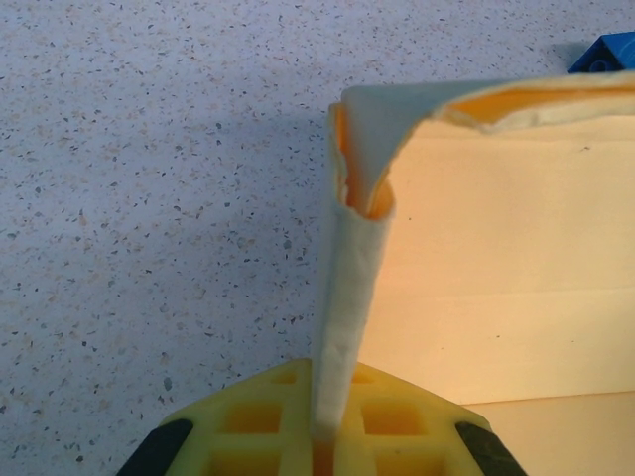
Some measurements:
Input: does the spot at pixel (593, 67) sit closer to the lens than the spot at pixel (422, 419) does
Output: No.
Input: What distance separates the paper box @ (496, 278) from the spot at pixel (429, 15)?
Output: 10.4 inches.
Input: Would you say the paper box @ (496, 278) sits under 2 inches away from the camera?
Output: No.
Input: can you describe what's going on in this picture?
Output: a wrist camera looks down at a folded paper box on a pale speckled surface. yellow gripper fingers at the bottom are on either side of one of the box's walls. part of a blue object shows in the top right corner.
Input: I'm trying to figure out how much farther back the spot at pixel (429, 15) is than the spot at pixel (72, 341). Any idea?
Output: 4.8 inches.
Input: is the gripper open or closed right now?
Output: it looks closed on the wall of the paper box.
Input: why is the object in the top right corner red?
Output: it's not red, it's blue
